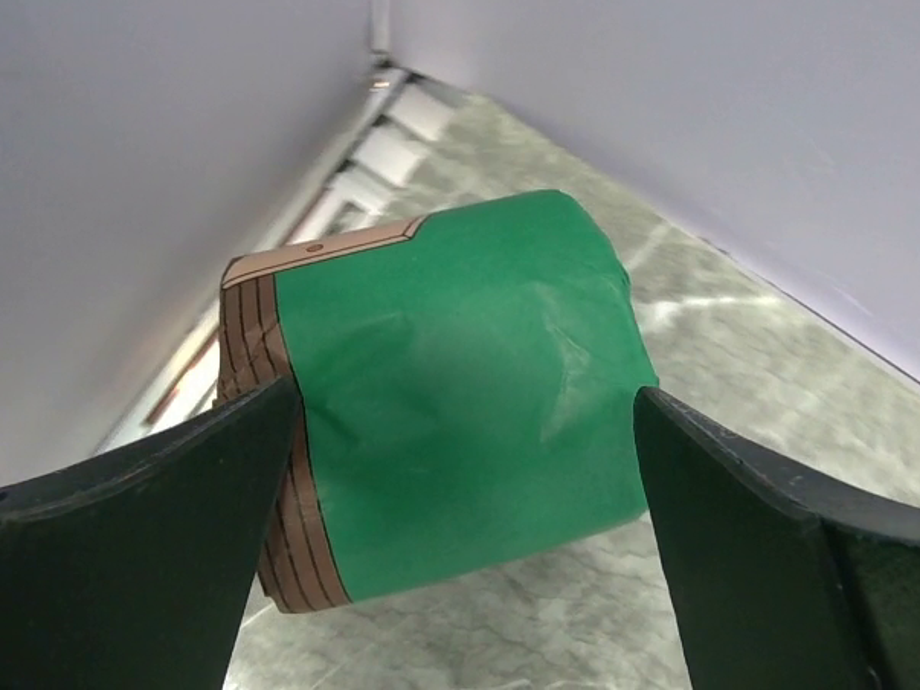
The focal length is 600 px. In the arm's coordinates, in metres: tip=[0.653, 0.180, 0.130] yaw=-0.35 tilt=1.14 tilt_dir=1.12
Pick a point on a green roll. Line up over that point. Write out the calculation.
Green roll: pixel (458, 444)
Where the gripper would land: (462, 398)
Gap right in the picture ≈ -0.002 m
Gap up in the picture ≈ -0.011 m
Picture right, in the arm's axes = (cos(yaw), sin(yaw)) = (cos(-0.35), sin(-0.35)) = (0.939, -0.343)
Picture up, in the arm's axes = (-sin(yaw), cos(yaw)) = (0.343, 0.939)
Move = gap right × picture right + gap up × picture up = -0.002 × (0.939, -0.343) + (-0.011) × (0.343, 0.939) = (-0.006, -0.010) m
Goal = tip + move = (0.653, 0.180) + (-0.006, -0.010) = (0.647, 0.170) m
Distance to move = √((-0.006)² + (-0.010)²) = 0.012 m
Lined up before moving (within 0.02 m)? 0.012 < 0.02, so yes
